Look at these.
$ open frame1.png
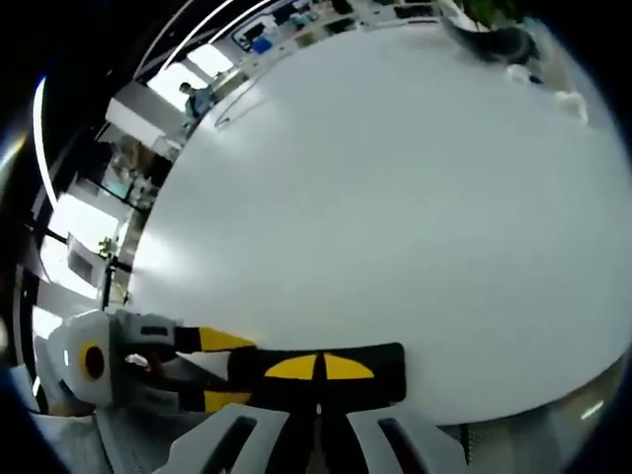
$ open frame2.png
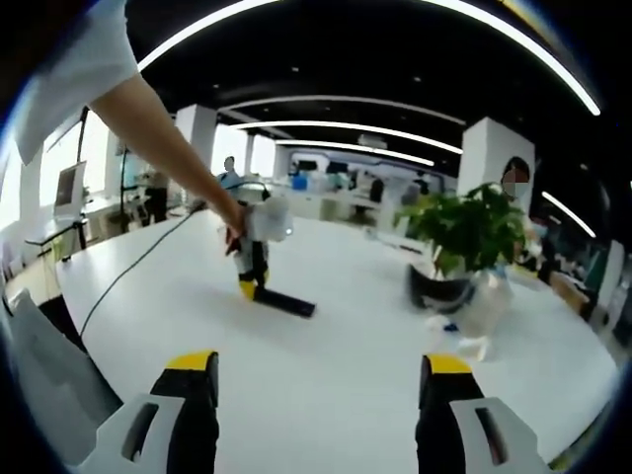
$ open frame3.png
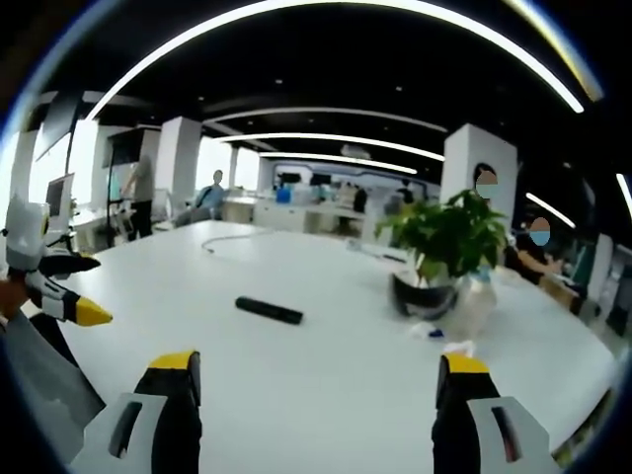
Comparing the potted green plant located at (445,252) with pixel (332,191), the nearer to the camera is the potted green plant located at (445,252).
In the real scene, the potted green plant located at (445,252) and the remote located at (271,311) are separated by 41.0 centimetres, point to point.
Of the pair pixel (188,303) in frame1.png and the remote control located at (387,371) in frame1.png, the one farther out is pixel (188,303) in frame1.png.
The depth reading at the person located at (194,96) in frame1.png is 167.9 centimetres.
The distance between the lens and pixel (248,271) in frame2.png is 36.0 centimetres.
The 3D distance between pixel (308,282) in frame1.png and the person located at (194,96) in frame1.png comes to 293.9 centimetres.
